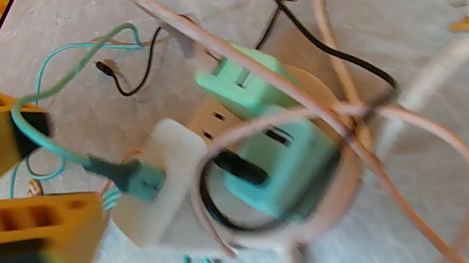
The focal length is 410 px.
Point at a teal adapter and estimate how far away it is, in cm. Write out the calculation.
Pixel: (293, 152)
Edges: (251, 206), (312, 123)
Span in the image = sqrt((312 - 251)^2 + (206 - 123)^2) = 103 px
Physical span ≈ 4.0 cm
Distance from the camera = focal length * physical span / span in the image = 410 * 4.0 / 103 = 15.9 cm
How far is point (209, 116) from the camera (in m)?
0.238
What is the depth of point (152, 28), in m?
0.342
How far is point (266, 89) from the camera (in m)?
0.166
